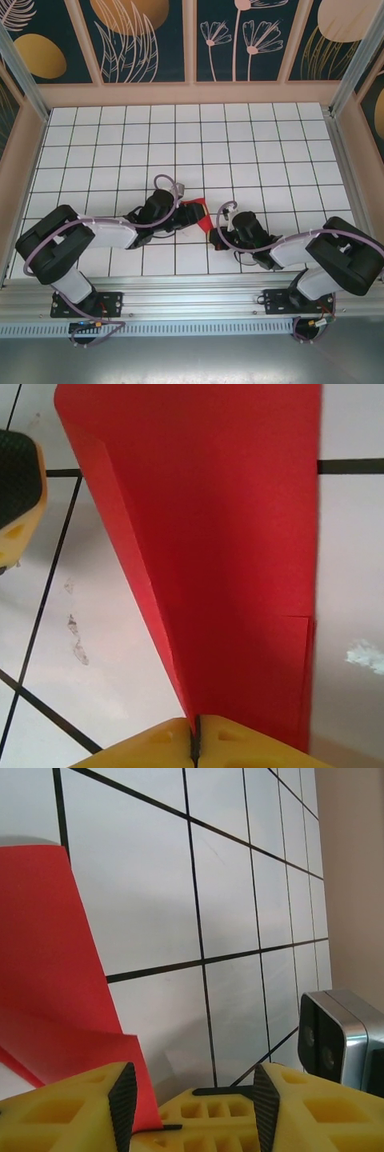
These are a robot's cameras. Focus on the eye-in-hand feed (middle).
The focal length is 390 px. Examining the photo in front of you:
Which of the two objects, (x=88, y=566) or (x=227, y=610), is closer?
(x=227, y=610)

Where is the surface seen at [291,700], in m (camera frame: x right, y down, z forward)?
(0.024, 0.030, 0.092)

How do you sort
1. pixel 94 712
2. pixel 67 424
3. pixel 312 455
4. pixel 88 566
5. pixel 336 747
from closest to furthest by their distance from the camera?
pixel 336 747 < pixel 312 455 < pixel 94 712 < pixel 88 566 < pixel 67 424

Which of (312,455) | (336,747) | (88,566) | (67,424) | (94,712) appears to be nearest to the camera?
(336,747)

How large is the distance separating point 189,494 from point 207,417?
25mm

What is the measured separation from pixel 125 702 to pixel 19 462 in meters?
0.080

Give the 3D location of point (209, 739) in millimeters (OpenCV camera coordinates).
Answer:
(4, 33, 76)

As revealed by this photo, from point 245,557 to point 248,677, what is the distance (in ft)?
0.107

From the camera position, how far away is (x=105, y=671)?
0.447 ft

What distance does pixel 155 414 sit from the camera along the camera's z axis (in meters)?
0.144

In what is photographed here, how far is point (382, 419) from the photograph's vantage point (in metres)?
0.095

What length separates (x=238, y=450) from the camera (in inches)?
4.63

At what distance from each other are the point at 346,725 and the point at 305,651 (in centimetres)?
1.8

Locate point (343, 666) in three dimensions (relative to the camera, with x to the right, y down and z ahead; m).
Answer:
(0.034, 0.020, 0.087)

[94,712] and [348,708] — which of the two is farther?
[94,712]

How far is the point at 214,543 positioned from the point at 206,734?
0.056 meters

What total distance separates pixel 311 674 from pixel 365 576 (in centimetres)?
2.6

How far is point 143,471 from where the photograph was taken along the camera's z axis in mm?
141

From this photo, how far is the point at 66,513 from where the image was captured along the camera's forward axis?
0.578ft

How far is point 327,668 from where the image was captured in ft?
0.292

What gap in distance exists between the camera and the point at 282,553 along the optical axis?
0.336ft

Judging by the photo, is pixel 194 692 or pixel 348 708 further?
pixel 194 692

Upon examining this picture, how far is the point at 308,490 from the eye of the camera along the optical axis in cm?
10.2
